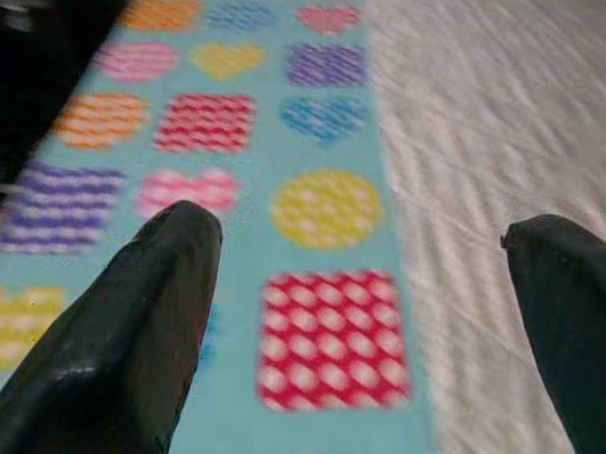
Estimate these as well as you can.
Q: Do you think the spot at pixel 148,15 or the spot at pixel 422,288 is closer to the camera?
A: Should be the spot at pixel 422,288.
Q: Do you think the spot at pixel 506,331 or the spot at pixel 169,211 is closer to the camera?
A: Should be the spot at pixel 169,211.
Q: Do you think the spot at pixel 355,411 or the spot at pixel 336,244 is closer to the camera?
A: Should be the spot at pixel 355,411.
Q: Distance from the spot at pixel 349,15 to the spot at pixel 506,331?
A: Approximately 71.1 cm.
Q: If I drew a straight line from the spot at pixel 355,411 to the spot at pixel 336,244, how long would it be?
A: Best guess: 18.6 cm.
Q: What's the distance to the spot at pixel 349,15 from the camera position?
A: I'd say 91.3 cm.
